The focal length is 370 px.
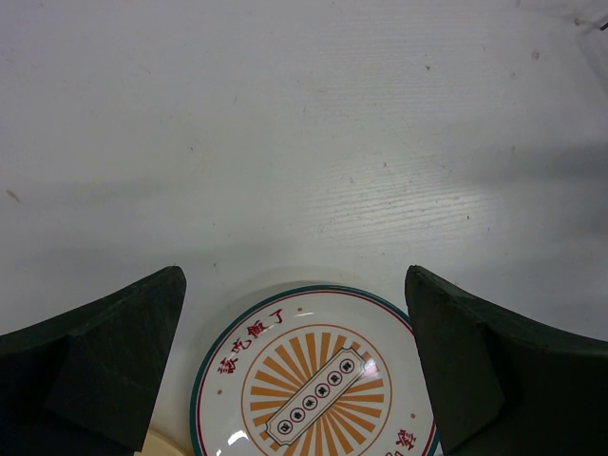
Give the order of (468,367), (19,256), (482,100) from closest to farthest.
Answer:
(468,367), (19,256), (482,100)

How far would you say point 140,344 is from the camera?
0.110 meters

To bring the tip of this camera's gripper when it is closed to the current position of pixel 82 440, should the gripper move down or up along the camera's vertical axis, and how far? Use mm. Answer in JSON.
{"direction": "down", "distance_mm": 30}

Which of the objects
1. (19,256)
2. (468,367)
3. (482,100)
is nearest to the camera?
(468,367)

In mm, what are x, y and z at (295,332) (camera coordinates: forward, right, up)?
(296, -9, -79)

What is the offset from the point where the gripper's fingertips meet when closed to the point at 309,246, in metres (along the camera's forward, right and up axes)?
(0.148, 0.008, 0.006)

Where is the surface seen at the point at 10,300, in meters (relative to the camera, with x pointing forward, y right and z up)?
(0.274, -0.221, -0.050)

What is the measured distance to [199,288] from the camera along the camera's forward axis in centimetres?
28.9

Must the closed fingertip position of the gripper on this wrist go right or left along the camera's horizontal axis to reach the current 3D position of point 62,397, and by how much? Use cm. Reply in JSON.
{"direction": "left", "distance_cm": 4.4}

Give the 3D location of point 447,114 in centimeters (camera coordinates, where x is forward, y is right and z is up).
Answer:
(30.6, 11.7, 9.8)

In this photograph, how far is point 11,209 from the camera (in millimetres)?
271

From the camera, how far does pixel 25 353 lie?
6.6 centimetres

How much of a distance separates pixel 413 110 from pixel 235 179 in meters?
0.155

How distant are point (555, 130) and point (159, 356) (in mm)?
351

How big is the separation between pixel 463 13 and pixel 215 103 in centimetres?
21.6

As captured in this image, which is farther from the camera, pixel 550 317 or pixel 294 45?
pixel 550 317

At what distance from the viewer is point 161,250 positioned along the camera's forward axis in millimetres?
285

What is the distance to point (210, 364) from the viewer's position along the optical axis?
27.6 centimetres

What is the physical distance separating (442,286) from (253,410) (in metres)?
0.235

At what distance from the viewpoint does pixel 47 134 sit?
0.272 metres

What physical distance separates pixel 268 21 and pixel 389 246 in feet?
0.662

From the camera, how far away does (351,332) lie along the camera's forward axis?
302 millimetres

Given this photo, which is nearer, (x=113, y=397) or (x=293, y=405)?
(x=113, y=397)

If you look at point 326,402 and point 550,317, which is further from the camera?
point 550,317

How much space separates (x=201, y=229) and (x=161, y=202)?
37 millimetres

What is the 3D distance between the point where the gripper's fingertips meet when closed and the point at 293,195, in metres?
0.152

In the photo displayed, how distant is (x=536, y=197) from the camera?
1.041ft
